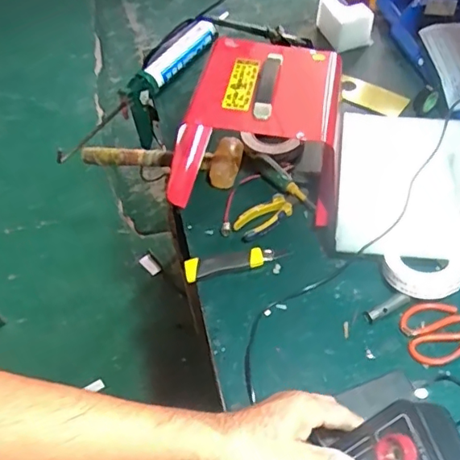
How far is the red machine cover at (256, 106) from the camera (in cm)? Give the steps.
Endpoints: (338, 55), (315, 225)
Physical size ≈ 28.8 cm
Size in pixels = √((338 - 315)² + (225 - 55)²) = 172 px
Focal length ≈ 540 px
Depth = focal length × physical size / size in pixels = 540 × 28.8 / 172 = 90.4 cm
